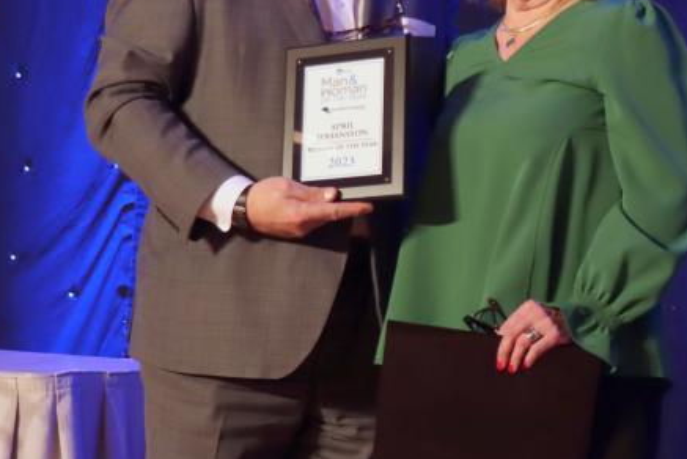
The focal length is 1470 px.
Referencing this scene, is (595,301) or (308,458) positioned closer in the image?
(595,301)

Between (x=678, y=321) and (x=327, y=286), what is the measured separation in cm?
117

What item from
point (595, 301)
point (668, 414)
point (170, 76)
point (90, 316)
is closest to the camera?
point (595, 301)

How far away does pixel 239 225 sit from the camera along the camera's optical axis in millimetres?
1956

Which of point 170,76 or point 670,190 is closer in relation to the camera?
point 670,190

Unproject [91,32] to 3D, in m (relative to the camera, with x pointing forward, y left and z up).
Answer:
(3.65, 0.62, 0.49)

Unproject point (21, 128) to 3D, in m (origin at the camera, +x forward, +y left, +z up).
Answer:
(3.80, 0.83, 0.26)

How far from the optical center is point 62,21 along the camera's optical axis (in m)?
3.71

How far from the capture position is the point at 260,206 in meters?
1.89

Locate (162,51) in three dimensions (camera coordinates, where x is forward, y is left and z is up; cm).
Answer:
(203, 25, 25)

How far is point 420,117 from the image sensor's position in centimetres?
188

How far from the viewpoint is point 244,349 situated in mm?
2003

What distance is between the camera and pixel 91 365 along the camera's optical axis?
9.58 feet

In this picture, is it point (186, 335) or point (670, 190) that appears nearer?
point (670, 190)

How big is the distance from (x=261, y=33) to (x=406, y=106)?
327 millimetres

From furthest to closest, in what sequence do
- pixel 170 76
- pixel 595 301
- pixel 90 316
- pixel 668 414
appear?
pixel 90 316
pixel 668 414
pixel 170 76
pixel 595 301

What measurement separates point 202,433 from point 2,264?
1.92m

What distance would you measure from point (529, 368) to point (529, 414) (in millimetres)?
55

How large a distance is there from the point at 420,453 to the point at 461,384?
0.10 m

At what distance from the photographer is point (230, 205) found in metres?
1.93

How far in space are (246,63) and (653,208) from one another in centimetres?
61

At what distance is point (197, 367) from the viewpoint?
2.04 metres

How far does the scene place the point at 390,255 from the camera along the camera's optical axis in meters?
2.01
